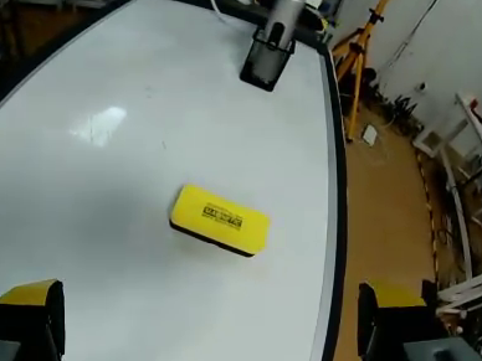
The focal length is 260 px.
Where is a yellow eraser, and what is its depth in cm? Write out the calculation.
Position in the image: (206, 216)
Edges: (176, 203), (264, 239)
Apparent span = sqrt((264 - 176)^2 + (239 - 203)^2) = 95 px
Physical span ≈ 10.9 cm
Distance from the camera = focal length * physical span / apparent span = 260 * 10.9 / 95 = 29.8 cm
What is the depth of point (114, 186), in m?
0.311
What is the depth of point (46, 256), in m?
0.242
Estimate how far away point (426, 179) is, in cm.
175.1
